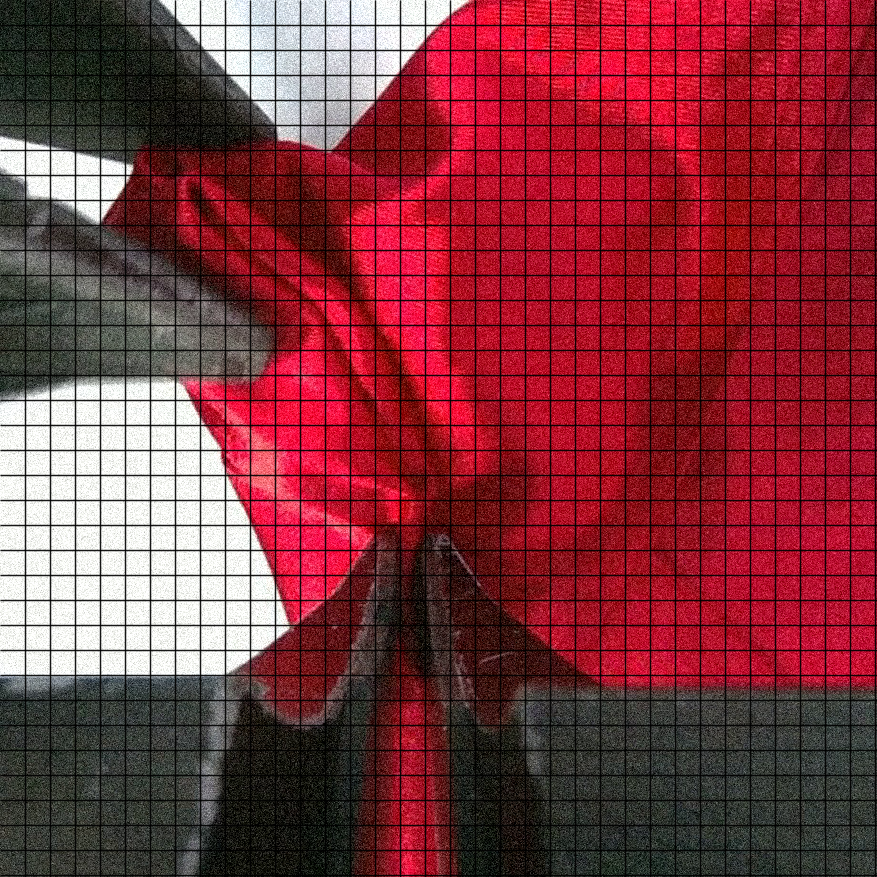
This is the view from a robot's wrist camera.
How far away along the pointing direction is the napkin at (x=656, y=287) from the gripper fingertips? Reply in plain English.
29 mm.
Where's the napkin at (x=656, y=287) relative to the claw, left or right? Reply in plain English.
Right!
